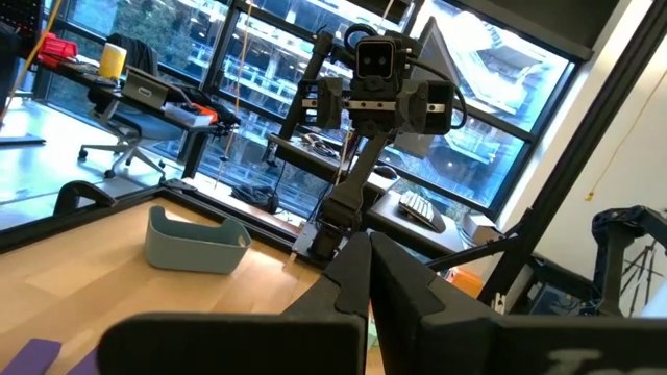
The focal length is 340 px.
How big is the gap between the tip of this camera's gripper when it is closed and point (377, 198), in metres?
1.113

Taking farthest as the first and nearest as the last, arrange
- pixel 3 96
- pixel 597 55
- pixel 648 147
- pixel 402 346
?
1. pixel 597 55
2. pixel 648 147
3. pixel 3 96
4. pixel 402 346

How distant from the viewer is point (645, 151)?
8.967ft

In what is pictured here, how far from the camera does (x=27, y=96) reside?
3.248 meters

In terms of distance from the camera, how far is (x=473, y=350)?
3.9 cm

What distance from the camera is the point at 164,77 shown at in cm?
340.2

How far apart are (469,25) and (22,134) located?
3.917 meters

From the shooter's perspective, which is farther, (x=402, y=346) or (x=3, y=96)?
(x=3, y=96)

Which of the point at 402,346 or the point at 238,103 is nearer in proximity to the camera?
the point at 402,346

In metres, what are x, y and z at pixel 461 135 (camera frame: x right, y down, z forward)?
(1.257, -0.556, 3.400)

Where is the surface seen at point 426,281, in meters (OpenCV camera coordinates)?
(0.019, 0.019, 0.071)

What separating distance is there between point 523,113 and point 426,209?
2.598 meters

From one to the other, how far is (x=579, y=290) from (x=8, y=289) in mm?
3820

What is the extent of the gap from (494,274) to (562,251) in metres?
2.869

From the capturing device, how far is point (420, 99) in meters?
0.451

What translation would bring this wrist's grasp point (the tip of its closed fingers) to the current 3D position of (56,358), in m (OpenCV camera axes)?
(-0.271, 0.138, 0.202)

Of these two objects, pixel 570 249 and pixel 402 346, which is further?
pixel 570 249

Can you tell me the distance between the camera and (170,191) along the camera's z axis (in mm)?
711

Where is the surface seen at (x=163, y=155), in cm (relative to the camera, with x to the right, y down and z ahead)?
(-172.2, -34.9, 332.4)

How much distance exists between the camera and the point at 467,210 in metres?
3.513

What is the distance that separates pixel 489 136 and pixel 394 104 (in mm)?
3311

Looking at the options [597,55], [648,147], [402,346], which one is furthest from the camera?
[597,55]

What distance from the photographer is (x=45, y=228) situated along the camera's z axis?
17.72 inches

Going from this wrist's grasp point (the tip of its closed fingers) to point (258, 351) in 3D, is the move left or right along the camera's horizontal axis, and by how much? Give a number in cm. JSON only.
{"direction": "left", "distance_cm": 1.8}

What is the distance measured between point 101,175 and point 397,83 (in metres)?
2.842

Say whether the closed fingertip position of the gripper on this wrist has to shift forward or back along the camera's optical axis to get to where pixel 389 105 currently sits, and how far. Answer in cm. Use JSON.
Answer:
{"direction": "forward", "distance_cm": 34.2}

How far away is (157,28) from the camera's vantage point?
10.862 ft
